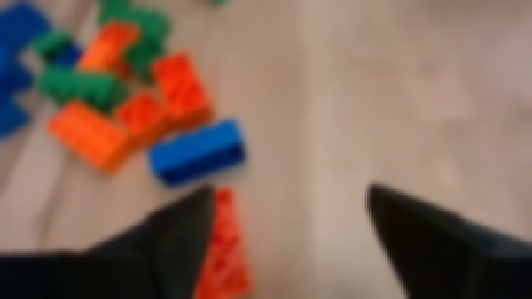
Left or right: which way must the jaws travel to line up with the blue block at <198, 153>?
left
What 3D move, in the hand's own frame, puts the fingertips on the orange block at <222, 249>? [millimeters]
39mm left, 60mm down, 39mm forward
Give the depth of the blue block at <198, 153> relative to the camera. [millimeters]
186mm
